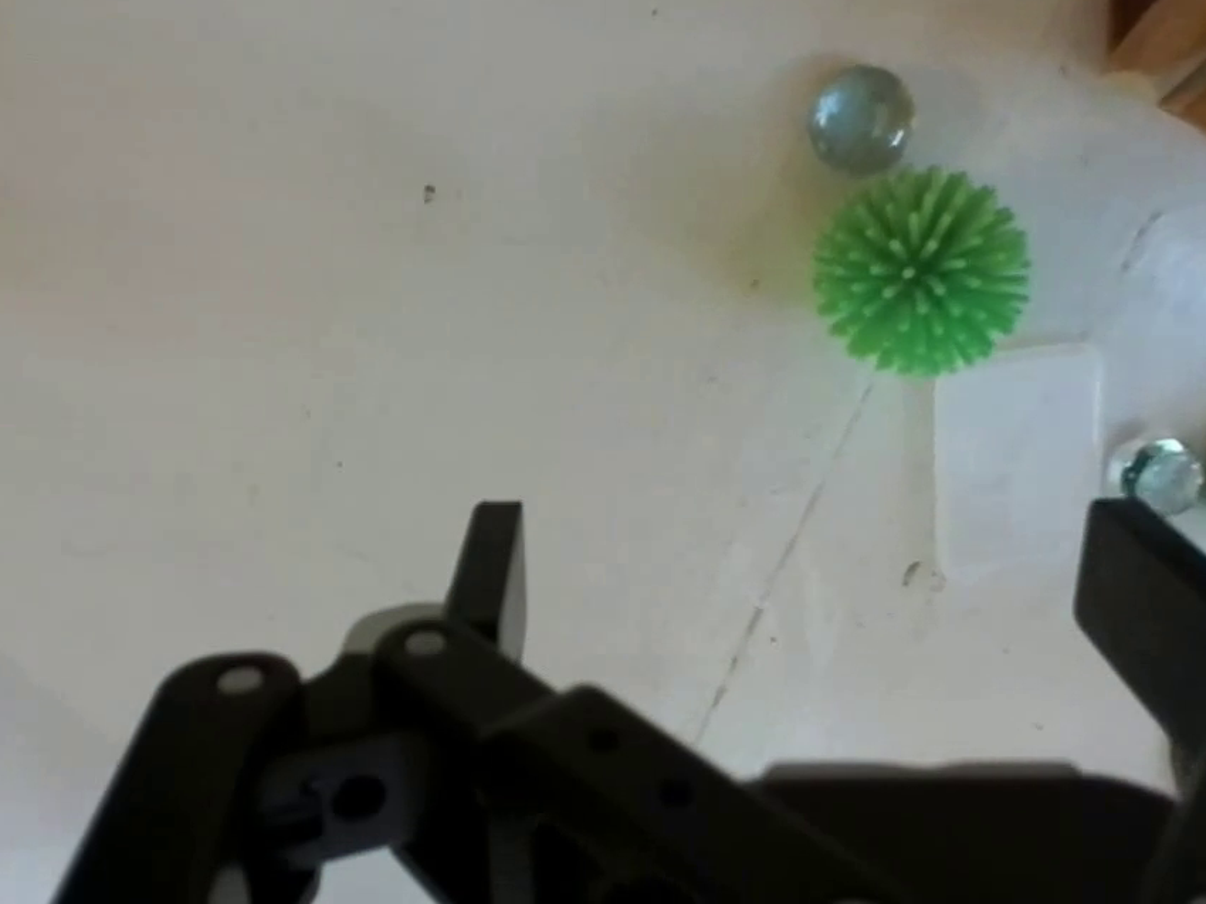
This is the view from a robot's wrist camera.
How wide is the green spiky ball, for grasping purposes? (Unit: cm) Return JSON. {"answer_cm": 3.6}
